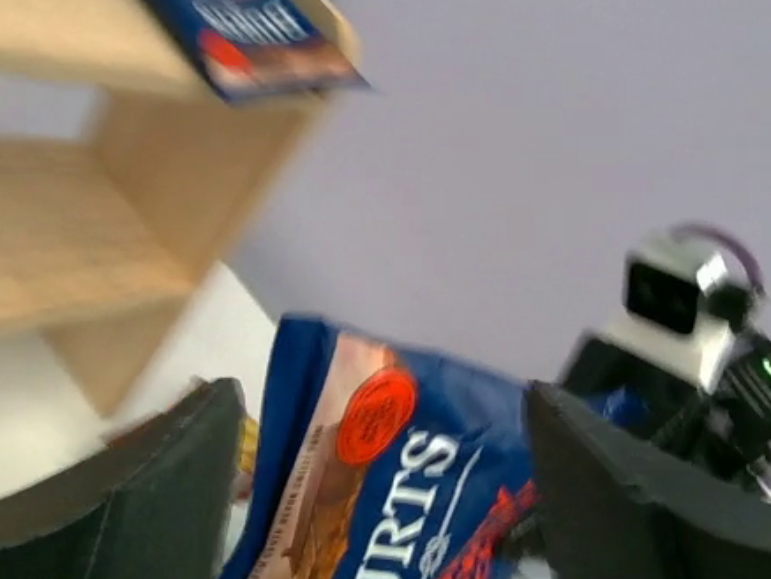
1. how much further does the gripper need to advance to be level with the bag at (390, 481)
Measure in metres. Return JSON.
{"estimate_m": 0.011}
2. If the jaws kept going straight ahead, would they pass within 0.02 meters of the bag at (390, 481)? Return JSON.
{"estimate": false}
